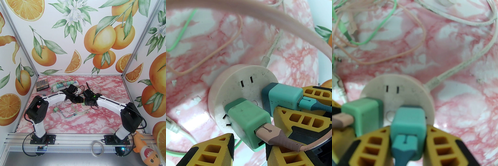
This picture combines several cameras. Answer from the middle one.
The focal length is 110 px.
The distance of the point at (229, 14) from the round white socket at (245, 76) is about 95mm.
The green plug at (247, 116) lies at roughly 84mm from the camera.
The distance from the camera to the teal plug at (282, 95) is 108mm.
Measured point to point, the teal plug at (282, 95) and the green plug at (247, 116) are 45mm apart.
Of the round white socket at (245, 76) and the point at (307, 101), the one with the larger depth is the round white socket at (245, 76).
Depth-wise, of the point at (229, 14) and the point at (212, 102), the nearer is the point at (212, 102).
The point at (185, 108) appears at a camera distance of 114mm.
In camera coordinates, the point at (212, 73) has a depth of 133mm.
